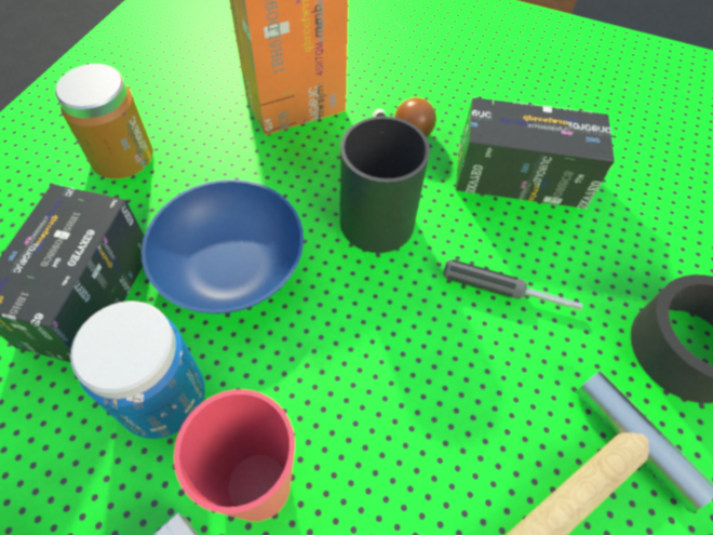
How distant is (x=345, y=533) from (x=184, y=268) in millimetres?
264

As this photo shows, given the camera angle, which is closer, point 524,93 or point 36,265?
point 36,265

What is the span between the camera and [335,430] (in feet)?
1.462

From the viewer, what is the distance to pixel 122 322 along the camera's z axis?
14.64 inches

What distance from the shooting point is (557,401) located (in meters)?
0.464

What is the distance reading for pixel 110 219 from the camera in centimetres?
44.9

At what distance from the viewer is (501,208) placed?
56.7 centimetres

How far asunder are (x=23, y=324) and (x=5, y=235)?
17.1 centimetres

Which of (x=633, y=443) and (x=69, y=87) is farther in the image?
(x=69, y=87)

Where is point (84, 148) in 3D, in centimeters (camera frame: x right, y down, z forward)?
(-26.4, -11.5, 53.2)

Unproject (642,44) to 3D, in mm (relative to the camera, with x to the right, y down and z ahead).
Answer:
(367, -286, 713)

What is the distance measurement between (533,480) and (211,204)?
0.369m

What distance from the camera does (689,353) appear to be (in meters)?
0.438

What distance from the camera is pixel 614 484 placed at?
41.1 cm

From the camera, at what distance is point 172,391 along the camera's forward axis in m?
0.384

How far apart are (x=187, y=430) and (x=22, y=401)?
0.680ft

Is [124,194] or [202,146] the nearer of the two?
[124,194]

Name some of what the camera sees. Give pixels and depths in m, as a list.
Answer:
- jar [138, 369]: 0.355 m
- cup [237, 455]: 0.414 m
- box [534, 152]: 0.515 m
- mug [381, 201]: 0.466 m
